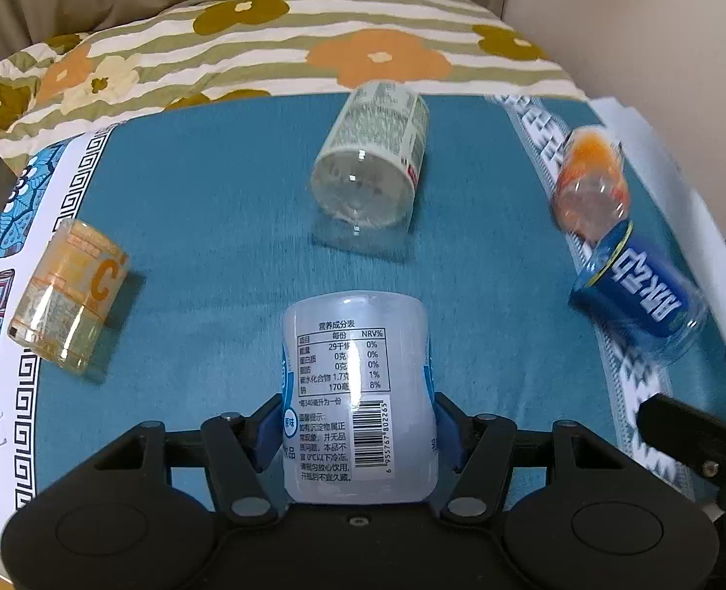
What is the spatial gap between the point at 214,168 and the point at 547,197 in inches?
10.33

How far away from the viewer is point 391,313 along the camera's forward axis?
4.86 inches

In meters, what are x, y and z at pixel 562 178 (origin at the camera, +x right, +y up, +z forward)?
(0.144, 0.086, 0.228)

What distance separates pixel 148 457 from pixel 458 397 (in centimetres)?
16.1

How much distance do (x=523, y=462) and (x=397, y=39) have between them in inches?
34.07

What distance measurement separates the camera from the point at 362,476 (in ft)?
0.344

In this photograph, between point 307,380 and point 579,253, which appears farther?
point 579,253

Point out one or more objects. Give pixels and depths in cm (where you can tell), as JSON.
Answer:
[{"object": "nutrition label", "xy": [357, 395], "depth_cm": 11.3}, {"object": "yellow cup", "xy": [70, 292], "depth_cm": 15.2}, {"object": "green-labelled clear cup", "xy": [372, 159]}, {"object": "blue cup", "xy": [637, 297], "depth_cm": 17.4}, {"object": "orange cup", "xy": [590, 184], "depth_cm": 20.7}, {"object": "teal cloth", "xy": [210, 213], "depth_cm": 23.6}]

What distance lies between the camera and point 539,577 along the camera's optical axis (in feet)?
0.123

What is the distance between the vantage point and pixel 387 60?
2.101ft

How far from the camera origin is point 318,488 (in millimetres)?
106

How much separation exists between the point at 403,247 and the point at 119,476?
20.1 cm

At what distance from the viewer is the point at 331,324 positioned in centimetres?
12.1

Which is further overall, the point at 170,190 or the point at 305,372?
the point at 170,190

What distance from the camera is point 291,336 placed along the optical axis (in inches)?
4.95

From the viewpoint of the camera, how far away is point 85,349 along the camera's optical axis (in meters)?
0.166

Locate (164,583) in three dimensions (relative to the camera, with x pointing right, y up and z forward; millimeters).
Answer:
(-29, -41, 34)

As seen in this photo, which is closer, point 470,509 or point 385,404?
point 470,509
